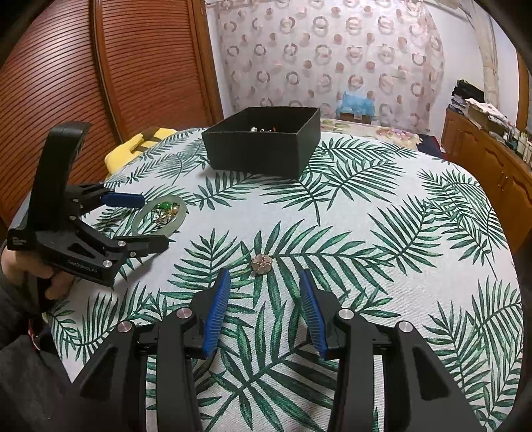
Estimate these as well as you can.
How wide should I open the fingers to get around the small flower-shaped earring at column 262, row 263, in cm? Looks like 1.5 centimetres.
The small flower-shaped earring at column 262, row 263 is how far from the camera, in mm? It's about 146 millimetres away.
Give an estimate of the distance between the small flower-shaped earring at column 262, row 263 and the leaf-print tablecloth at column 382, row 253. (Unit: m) My estimate is 0.098 metres.
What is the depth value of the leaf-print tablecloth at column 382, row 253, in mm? That's 146 millimetres.
